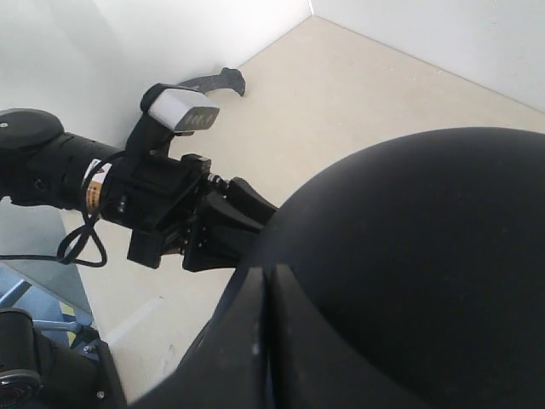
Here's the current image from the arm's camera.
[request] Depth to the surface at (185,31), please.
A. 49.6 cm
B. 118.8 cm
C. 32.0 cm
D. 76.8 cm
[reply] D
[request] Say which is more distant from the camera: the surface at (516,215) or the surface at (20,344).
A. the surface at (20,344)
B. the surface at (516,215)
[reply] A
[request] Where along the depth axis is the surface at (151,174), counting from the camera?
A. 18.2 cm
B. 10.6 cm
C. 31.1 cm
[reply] C
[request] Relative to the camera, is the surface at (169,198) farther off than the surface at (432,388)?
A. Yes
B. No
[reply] A
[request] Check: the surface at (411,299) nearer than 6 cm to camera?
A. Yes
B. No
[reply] B
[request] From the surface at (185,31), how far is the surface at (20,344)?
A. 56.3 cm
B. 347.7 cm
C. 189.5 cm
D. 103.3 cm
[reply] A
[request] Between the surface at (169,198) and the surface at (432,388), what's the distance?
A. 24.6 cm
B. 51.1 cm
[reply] A
